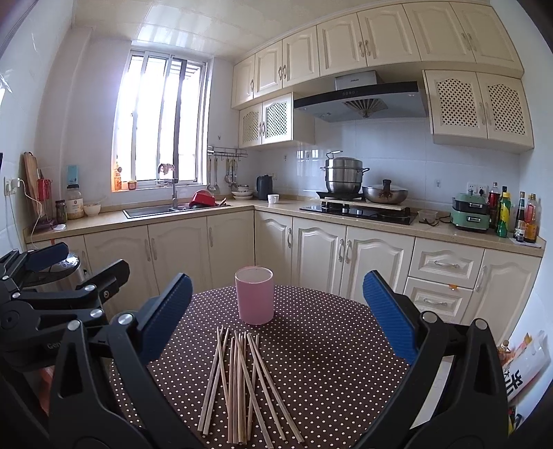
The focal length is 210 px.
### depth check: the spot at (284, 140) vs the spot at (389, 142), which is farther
the spot at (284, 140)

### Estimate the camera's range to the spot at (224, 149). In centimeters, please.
215 cm

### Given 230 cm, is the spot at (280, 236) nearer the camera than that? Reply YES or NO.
YES

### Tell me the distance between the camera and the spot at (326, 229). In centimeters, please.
131 cm

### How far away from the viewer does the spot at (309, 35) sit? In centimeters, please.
129 cm

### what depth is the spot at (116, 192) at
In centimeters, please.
139 cm

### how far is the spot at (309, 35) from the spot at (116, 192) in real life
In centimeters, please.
206 cm

